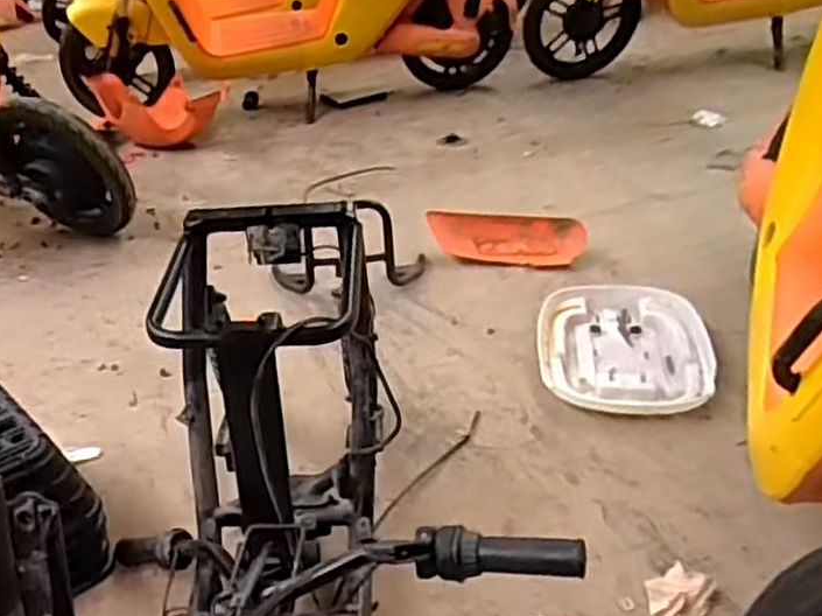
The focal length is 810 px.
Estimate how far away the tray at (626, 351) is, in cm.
143.6
